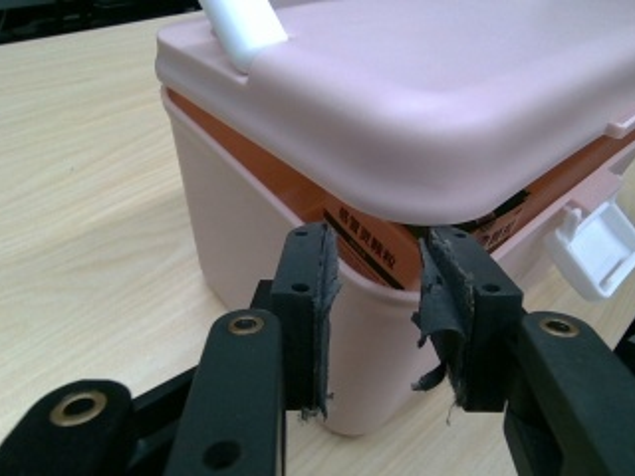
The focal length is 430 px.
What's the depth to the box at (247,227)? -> 18.0 centimetres.
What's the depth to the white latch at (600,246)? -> 17.0 centimetres.
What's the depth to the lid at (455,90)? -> 11.7 centimetres.
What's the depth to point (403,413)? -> 22.4 centimetres.
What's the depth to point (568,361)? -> 6.0 centimetres.
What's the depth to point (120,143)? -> 36.7 centimetres.
